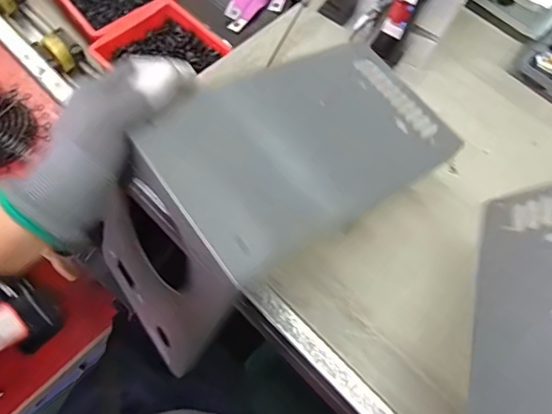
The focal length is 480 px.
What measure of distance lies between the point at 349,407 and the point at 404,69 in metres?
0.375

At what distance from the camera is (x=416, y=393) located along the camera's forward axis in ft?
1.353

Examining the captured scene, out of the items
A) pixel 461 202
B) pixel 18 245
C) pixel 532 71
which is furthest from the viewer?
pixel 532 71

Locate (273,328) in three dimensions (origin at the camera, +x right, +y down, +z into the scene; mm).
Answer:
(-3, 110, 438)

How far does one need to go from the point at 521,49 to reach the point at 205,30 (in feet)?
1.269

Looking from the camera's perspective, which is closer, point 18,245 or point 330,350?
point 18,245

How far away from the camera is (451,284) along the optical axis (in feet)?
1.555

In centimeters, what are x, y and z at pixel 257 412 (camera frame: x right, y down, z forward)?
(-4.3, 46.3, 109.5)

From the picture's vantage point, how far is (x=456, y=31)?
0.570 metres

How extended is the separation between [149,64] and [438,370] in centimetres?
34.5

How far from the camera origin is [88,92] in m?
0.328

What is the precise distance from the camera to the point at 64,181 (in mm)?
304

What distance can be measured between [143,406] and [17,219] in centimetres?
28.5

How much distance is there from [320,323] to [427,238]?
0.150m

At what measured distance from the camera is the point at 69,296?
814mm

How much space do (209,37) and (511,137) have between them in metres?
0.386

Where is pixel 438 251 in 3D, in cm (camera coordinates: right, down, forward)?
(16.4, 4.4, 49.2)

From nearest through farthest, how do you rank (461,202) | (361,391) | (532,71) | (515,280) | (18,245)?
(18,245) < (515,280) < (361,391) < (461,202) < (532,71)

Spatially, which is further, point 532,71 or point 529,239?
point 532,71

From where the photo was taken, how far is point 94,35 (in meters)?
0.587

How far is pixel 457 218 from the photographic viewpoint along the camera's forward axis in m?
0.503

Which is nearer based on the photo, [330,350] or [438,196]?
[330,350]

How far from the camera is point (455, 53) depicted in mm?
568
